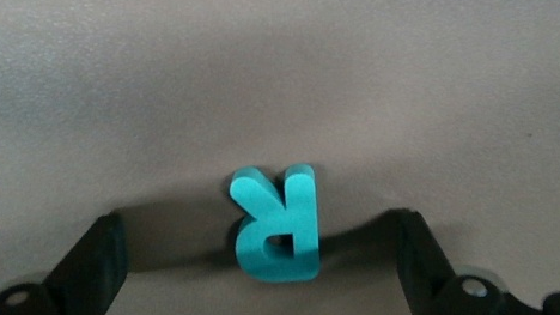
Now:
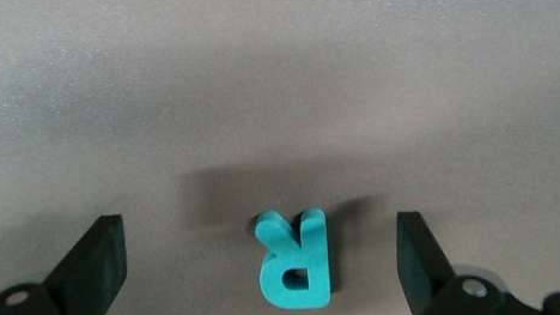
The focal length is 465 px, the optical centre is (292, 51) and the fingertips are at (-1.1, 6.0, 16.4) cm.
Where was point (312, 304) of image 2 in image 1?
[298, 276]
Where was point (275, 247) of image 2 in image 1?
[254, 209]
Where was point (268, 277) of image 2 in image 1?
[246, 244]
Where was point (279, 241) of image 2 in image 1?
[259, 201]
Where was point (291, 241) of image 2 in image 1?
[274, 201]
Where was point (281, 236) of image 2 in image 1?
[262, 196]
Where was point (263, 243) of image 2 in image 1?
[241, 204]
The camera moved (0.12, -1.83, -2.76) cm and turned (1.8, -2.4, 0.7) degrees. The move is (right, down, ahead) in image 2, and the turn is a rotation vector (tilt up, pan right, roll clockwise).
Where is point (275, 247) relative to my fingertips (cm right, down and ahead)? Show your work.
Same point in image 1: (254, 209)
Lens distortion: small
Without the rotation = (254, 209) rotated by (-1.8, 2.4, -0.7) degrees = (275, 225)
Disparity in y = 225 - 247 = -22 px
Pixels from centre = 225 - 51 = 174 px
Depth = (focal length × move down - pixels from centre × move ahead) / disparity = (465 × (-1.83) - 174 × (-2.76)) / (-22) = (-850.95 - (-480.24)) / (-22) = -370.71 / (-22) = 16.9 cm
Right of the camera = (x - centre x) × depth / focal length = (275 - 292) × 16.9 / 465 = -0.6 cm
Down from the camera = (y - centre y) × depth / focal length = (247 - 51) × 16.9 / 465 = 7.1 cm
Offset = (right, down, depth) - fingertips = (-0.6, 7.1, 16.9) - (-1.1, 6.0, 16.4) = (0.5, 1.1, 0.5) cm
Is that point where the fingertips would close? maybe
